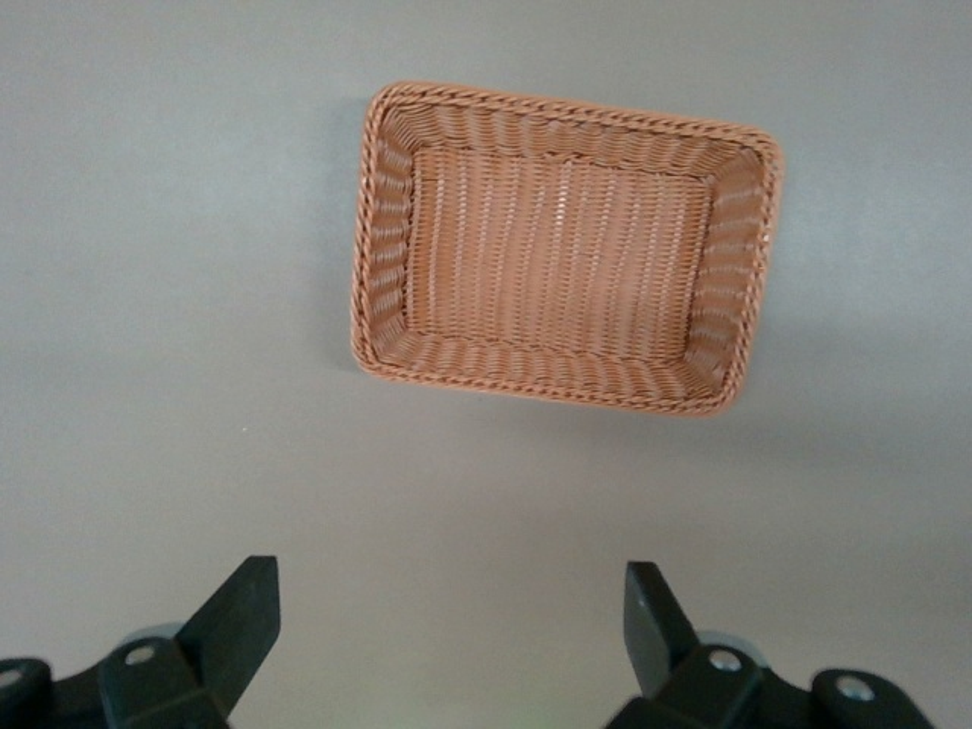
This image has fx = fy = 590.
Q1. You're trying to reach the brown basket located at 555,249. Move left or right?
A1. right

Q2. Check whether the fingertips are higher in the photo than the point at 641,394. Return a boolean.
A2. false

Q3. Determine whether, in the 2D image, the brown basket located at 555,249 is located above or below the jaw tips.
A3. above

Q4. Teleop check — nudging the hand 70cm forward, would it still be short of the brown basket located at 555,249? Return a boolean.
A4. false

